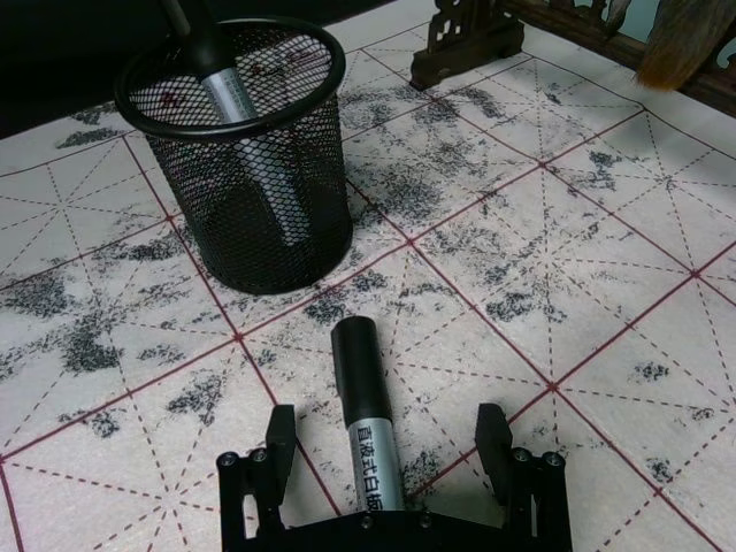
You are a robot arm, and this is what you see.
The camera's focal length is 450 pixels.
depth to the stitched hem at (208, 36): Not in view.
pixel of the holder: (259, 174)
